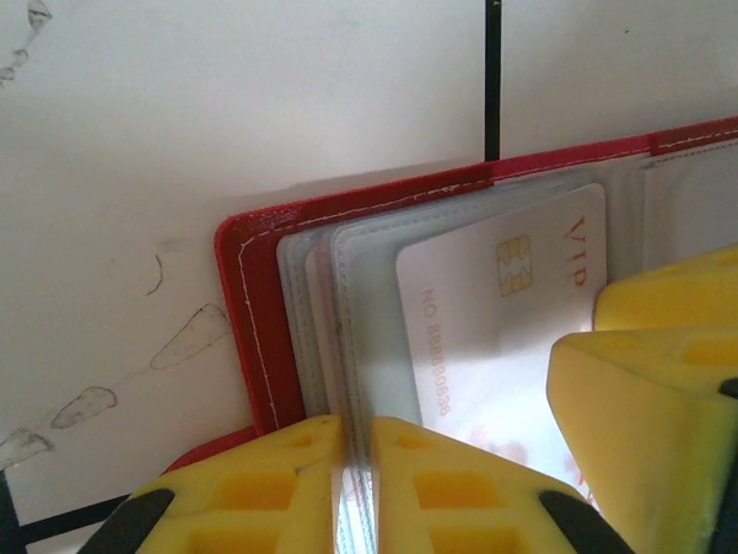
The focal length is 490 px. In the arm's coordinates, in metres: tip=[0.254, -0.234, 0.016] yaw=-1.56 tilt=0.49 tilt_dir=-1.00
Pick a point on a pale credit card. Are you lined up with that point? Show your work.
Pale credit card: pixel (499, 286)
Where the gripper would land: (354, 439)
Gap right in the image ≈ 0.031 m
Gap up in the image ≈ 0.028 m
Image right, in the arm's axes = (cos(yaw), sin(yaw)) = (cos(-1.56), sin(-1.56)) = (0.011, -1.000)
Image up, in the arm's axes = (-sin(yaw), cos(yaw)) = (1.000, 0.011)
Move = gap right · image right + gap up · image up = 0.031 · (0.011, -1.000) + 0.028 · (1.000, 0.011) = (0.028, -0.031) m
Goal = tip + move = (0.254, -0.234) + (0.028, -0.031) = (0.282, -0.265) m
Distance to move = √(0.028² + (-0.031)²) = 0.042 m
Lined up (within 0.02 m)? 0.042 ≥ 0.02, so no
